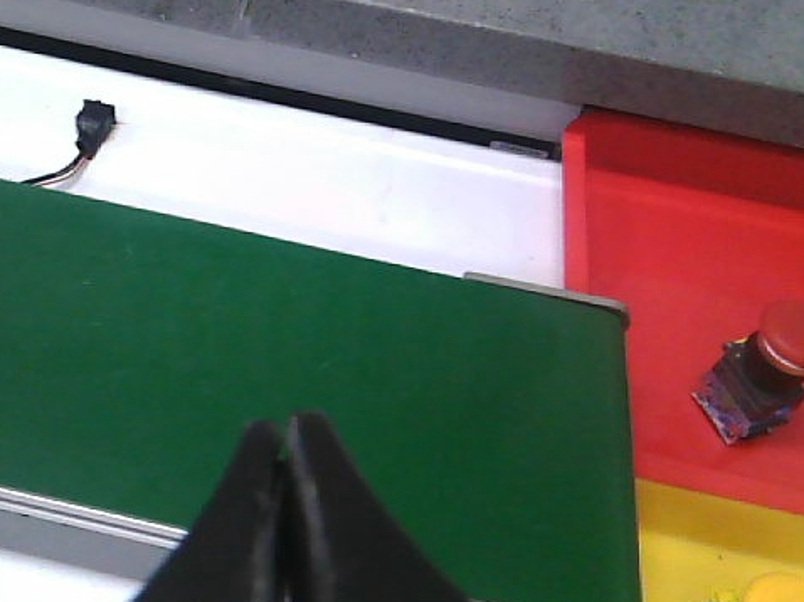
Does moving the red plastic tray at (661, 293) to the image centre require increasing its x-coordinate? Return JSON.
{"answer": "no"}
Swinging the camera left or right would put the yellow tray at (690, 537) closer to the centre of view. Which is it? Return JSON.
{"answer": "right"}
